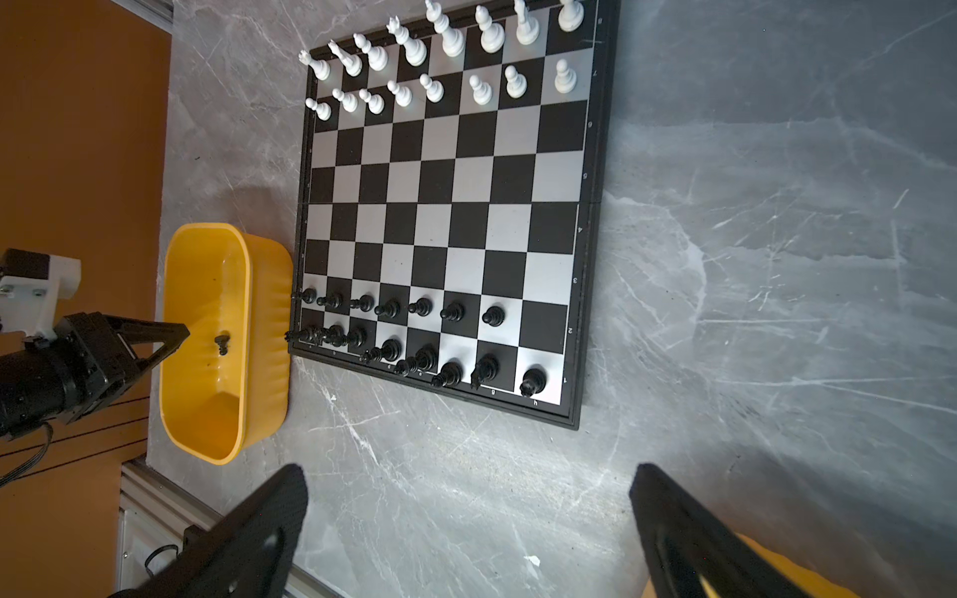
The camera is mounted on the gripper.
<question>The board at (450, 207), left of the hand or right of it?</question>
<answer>Pretty sure it's left.</answer>
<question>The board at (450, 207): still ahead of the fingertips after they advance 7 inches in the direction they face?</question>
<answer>yes</answer>
